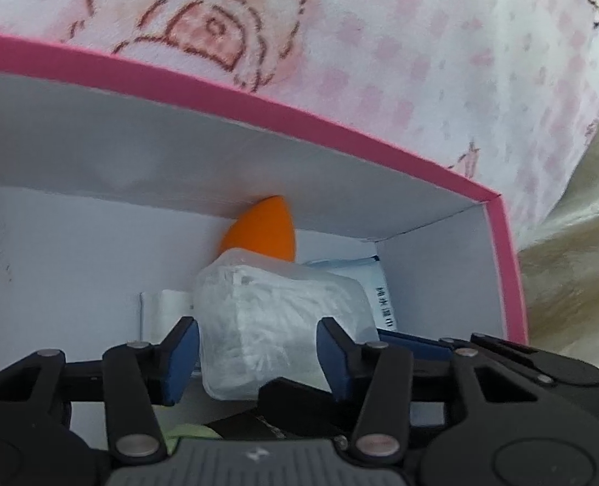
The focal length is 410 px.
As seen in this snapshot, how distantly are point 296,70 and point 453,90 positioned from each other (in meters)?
0.11

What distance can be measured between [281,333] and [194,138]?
0.264 feet

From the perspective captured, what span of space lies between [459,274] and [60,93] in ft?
0.78

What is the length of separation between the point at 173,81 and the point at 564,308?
2.198 ft

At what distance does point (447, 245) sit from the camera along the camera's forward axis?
0.854 ft

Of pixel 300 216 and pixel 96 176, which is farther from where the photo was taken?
pixel 300 216

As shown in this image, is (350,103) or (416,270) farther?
(416,270)

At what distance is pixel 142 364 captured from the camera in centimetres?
9.6

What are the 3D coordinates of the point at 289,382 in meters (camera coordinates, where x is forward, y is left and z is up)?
(0.123, 0.003, -0.044)

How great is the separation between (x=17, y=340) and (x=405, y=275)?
0.24 meters

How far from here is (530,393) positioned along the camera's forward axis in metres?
0.07

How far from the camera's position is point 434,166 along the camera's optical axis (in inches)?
7.41

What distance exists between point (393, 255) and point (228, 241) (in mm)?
140

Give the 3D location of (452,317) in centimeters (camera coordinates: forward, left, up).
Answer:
(25.1, -10.0, -4.9)

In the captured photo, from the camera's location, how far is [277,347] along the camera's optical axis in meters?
0.15

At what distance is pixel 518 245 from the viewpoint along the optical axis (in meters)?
0.40

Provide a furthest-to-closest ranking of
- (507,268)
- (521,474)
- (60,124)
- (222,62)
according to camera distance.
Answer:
(507,268) > (222,62) > (60,124) > (521,474)

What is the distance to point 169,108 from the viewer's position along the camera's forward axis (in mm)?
125

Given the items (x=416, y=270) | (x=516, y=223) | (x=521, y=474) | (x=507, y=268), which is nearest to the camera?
(x=521, y=474)

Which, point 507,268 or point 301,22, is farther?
point 507,268

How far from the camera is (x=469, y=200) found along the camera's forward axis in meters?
0.23

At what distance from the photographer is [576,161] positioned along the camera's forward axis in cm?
38.2

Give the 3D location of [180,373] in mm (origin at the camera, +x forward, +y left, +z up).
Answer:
(107, 33, -37)
